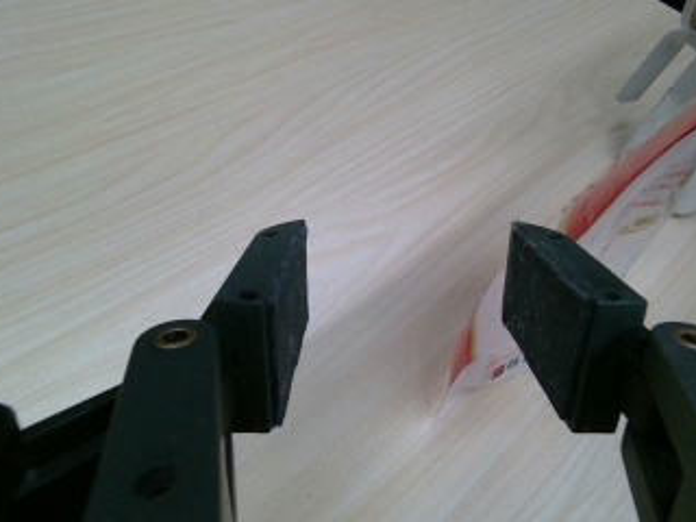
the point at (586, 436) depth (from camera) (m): 0.235
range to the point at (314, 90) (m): 0.364
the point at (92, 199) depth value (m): 0.286
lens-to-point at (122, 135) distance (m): 0.317
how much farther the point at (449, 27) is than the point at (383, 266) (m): 0.158
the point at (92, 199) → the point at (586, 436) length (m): 0.305
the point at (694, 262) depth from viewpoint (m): 0.311
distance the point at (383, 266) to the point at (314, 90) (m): 0.165
